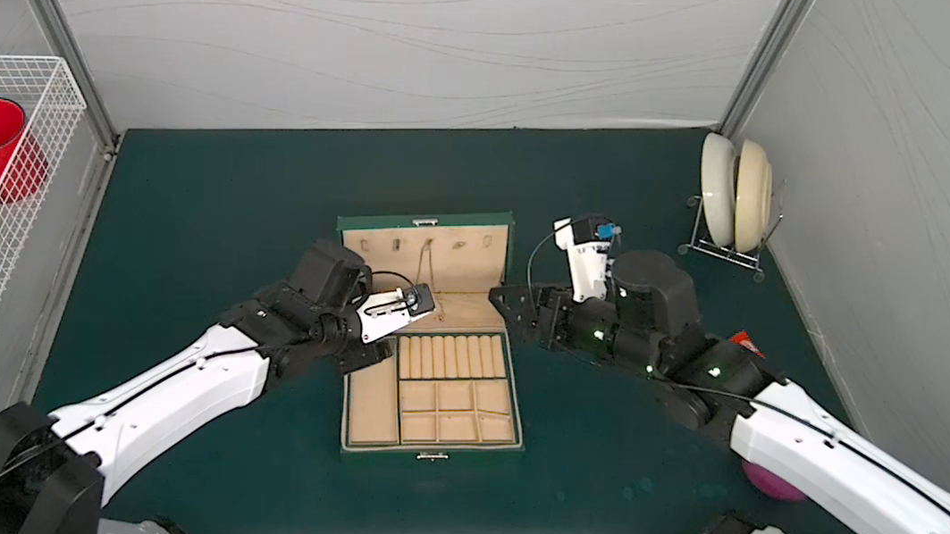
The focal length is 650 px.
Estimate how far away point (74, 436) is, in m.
0.450
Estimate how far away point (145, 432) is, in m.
0.475
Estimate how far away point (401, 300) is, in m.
0.728
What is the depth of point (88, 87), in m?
1.153
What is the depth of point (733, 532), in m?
0.691
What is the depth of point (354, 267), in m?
0.669
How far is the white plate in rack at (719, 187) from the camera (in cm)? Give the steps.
Edge pixels: (719, 131), (719, 243)
Actual size ~ 17.4 cm
Size in the image = 243 - 131 = 112 px
Distance = focal length * actual size / size in the image = 650 * 17.4 / 112 = 101.0 cm
